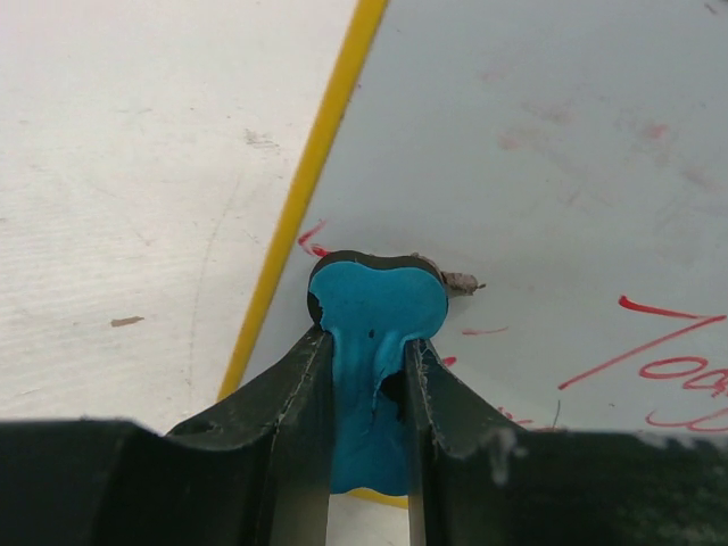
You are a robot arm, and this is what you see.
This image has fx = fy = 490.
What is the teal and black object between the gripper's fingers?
A whiteboard eraser
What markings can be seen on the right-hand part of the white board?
There are red handwritten lines and loops on it.
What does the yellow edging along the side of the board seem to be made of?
The edging seems to be made of plastic.
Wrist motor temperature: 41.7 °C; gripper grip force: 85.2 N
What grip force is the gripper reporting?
The gripper is reporting a grip force of 85.2 N.
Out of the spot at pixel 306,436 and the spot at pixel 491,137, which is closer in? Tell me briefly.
Going with the spot at pixel 306,436.
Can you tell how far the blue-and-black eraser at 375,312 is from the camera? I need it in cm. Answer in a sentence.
It's 12.7 cm away.
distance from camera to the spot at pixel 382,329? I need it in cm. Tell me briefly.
Roughly 12.8 cm.
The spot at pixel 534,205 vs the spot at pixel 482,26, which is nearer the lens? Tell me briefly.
Closer: the spot at pixel 482,26
